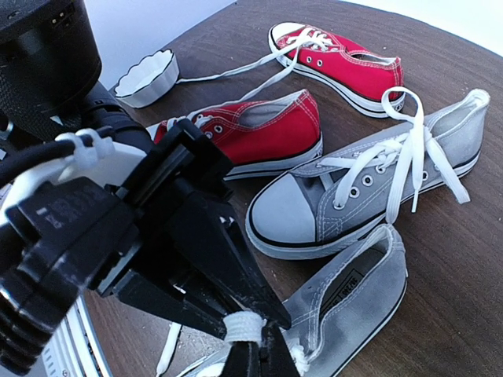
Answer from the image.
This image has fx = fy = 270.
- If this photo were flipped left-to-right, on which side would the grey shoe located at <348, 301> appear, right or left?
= left
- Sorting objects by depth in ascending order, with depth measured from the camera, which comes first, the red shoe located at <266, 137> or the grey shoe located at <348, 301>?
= the grey shoe
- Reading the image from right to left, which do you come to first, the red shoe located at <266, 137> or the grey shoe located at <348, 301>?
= the grey shoe
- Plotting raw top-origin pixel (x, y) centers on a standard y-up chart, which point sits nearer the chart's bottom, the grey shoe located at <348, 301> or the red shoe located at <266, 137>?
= the red shoe
